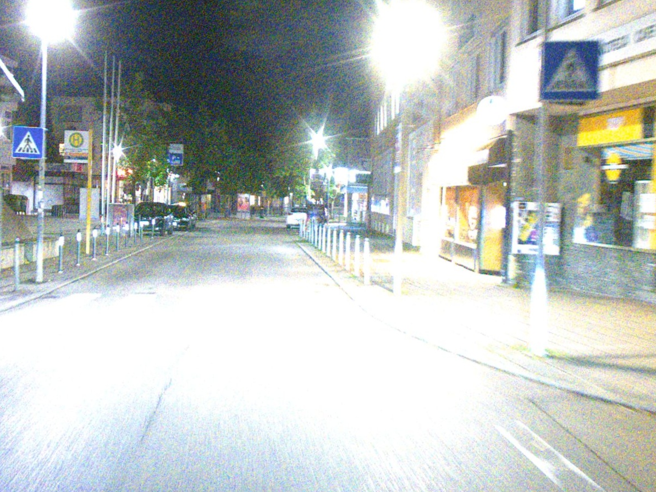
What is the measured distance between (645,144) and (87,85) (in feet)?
227

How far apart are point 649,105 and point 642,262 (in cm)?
255

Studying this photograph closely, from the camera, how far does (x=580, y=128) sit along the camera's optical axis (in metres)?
17.7

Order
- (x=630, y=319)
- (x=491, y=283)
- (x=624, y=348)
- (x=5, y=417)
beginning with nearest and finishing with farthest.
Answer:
(x=5, y=417) < (x=624, y=348) < (x=630, y=319) < (x=491, y=283)

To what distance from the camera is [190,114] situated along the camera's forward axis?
77414 mm

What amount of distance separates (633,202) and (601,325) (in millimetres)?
7057

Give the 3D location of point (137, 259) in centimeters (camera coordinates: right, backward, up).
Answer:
(-553, -2563, -38)

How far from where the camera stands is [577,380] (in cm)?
816

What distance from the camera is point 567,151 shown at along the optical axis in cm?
1860

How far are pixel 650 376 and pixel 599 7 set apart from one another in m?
8.15

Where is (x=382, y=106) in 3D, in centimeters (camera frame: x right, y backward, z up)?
(347, -5602, 837)

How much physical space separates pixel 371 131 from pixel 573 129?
4793cm

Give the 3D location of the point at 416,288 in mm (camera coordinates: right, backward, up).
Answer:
(1742, -17657, -791)

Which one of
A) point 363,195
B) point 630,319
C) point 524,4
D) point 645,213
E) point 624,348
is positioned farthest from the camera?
point 363,195

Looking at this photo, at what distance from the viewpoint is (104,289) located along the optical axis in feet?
56.1

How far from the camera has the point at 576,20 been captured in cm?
1567

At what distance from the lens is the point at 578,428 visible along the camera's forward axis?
6540 mm

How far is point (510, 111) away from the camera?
61.4ft

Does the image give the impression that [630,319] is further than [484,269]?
No

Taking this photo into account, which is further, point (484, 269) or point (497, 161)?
point (484, 269)

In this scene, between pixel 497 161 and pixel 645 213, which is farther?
pixel 497 161

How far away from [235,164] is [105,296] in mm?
62541

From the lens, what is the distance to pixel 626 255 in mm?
15976
